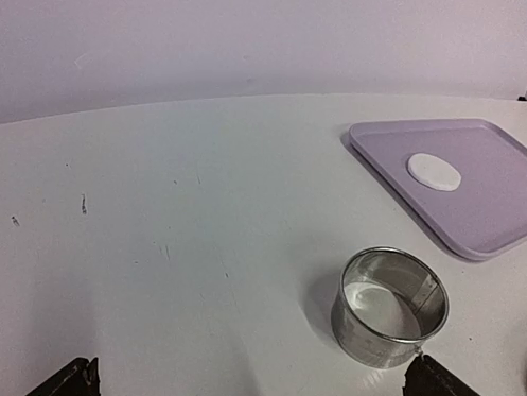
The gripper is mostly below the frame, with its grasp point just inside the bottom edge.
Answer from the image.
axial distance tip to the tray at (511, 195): 0.256 metres
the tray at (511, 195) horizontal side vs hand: right
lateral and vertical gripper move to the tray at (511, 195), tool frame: 0.304 metres right, then 0.060 metres down
